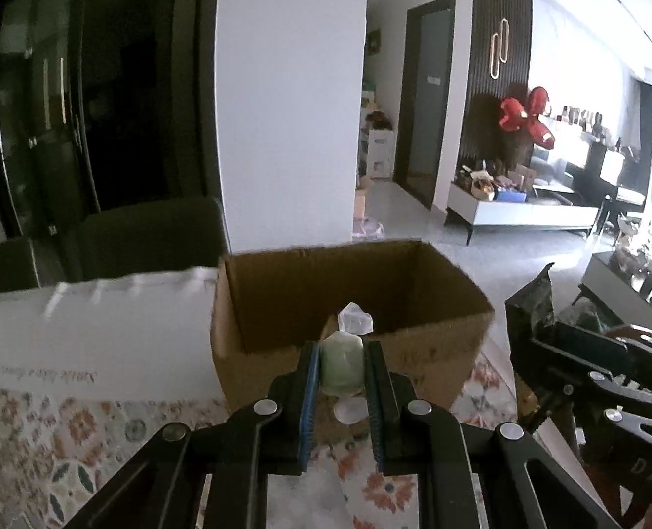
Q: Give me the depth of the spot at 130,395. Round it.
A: 1 ft
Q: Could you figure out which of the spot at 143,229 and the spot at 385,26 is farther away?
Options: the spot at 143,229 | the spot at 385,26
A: the spot at 385,26
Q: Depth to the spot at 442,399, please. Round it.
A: 1 ft
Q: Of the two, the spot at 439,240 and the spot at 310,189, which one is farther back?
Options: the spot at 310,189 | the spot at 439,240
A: the spot at 439,240
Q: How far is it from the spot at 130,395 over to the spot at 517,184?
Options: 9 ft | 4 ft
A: 9 ft
